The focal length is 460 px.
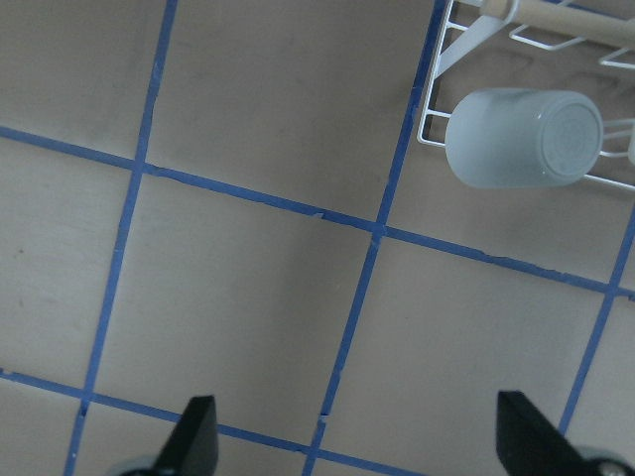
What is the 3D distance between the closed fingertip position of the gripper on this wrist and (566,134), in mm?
204

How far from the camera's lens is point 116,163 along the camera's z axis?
16.68 inches

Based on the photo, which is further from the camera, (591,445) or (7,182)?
(591,445)

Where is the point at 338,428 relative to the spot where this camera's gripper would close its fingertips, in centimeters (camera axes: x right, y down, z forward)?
(0.5, 13.3, 29.6)

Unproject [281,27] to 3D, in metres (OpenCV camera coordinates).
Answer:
(-0.037, -0.184, 0.406)

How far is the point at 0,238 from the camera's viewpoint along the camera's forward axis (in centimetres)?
43.4

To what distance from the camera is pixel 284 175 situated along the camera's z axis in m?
0.42

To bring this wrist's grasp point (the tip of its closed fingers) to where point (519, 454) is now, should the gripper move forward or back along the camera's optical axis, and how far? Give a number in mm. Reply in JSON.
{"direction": "back", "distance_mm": 30}

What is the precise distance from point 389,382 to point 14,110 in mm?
434

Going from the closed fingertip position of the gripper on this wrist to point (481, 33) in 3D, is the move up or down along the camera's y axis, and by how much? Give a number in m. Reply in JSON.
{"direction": "up", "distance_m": 0.205}

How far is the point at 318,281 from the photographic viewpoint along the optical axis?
0.44 meters

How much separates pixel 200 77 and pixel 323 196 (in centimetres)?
15.4

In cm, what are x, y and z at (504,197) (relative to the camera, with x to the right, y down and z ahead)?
(16.8, -3.4, 42.5)

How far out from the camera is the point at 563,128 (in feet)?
0.86

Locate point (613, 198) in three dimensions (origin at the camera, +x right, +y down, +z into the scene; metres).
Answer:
(0.268, -0.034, 0.423)

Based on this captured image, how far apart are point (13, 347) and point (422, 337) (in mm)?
399

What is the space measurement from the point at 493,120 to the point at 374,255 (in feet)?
0.59

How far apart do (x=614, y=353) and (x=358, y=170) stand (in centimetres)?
30.5

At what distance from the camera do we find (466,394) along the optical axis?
17.69 inches

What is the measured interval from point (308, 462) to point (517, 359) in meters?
0.23

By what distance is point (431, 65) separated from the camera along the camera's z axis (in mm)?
410

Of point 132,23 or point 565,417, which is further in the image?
point 565,417

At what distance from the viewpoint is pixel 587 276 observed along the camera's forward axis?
1.421 ft

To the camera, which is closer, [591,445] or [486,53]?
[486,53]

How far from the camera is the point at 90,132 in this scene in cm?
42.0
